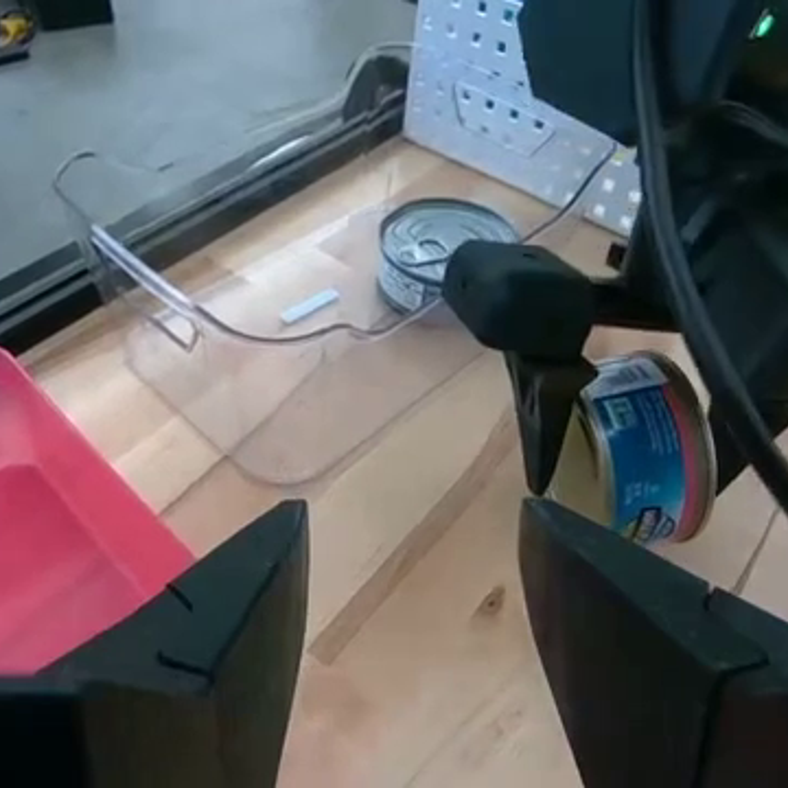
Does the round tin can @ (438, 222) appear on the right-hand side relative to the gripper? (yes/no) yes
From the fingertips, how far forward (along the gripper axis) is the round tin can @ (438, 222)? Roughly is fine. 35 cm
